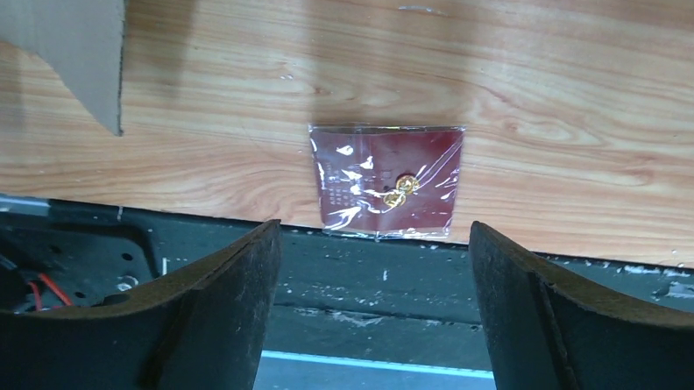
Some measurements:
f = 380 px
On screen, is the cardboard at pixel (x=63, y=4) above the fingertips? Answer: yes
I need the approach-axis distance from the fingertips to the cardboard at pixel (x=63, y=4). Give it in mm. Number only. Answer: 50
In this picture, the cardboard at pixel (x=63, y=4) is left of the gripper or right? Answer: left
